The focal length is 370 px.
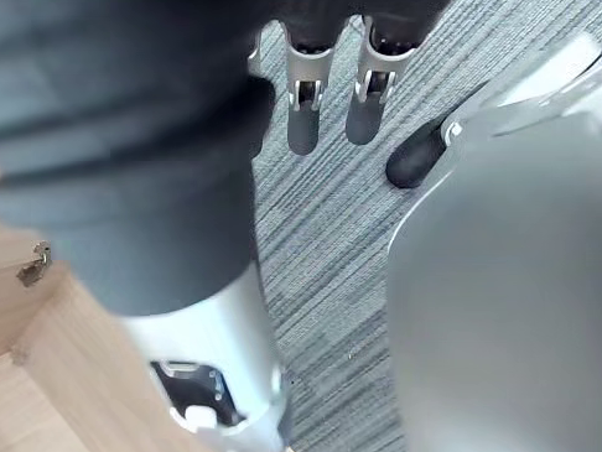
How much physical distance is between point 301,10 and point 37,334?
0.907 metres

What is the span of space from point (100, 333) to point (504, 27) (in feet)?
2.716

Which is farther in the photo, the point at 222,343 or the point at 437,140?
the point at 437,140

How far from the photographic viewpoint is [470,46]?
548 millimetres

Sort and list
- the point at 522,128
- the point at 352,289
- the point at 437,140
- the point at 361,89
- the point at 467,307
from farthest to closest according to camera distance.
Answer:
the point at 352,289, the point at 437,140, the point at 522,128, the point at 361,89, the point at 467,307

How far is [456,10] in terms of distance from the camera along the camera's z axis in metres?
0.544

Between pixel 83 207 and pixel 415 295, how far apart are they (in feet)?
0.391

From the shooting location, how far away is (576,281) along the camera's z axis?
0.323 feet

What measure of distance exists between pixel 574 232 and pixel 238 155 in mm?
99

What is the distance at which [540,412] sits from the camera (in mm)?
86

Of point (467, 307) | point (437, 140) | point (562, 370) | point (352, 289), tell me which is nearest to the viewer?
point (562, 370)

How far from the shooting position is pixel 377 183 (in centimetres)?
60.5

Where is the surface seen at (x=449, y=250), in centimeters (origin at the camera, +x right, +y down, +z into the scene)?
(5.1, 0.9, 13.7)

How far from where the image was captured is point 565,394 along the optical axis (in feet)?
0.279

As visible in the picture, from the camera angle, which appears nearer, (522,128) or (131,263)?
(131,263)

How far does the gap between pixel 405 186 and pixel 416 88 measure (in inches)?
5.54

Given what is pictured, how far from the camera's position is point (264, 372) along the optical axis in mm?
66

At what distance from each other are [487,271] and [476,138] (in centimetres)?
12.1

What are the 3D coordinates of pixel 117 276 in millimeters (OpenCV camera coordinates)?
(-26, 7, 50)

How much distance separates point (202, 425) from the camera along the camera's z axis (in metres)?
0.069

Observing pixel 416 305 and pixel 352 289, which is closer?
pixel 416 305

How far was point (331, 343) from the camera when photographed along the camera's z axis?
66.3cm

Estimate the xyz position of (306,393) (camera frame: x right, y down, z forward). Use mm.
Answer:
(8, 308, 690)
